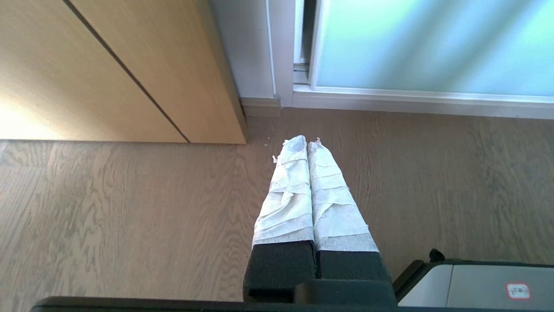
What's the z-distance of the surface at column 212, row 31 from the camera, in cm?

39.7

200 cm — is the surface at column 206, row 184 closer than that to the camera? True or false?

True

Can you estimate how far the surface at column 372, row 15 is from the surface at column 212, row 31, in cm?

29.5

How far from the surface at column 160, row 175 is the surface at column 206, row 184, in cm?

12.4

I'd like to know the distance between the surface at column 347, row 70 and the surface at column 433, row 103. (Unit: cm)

27.2

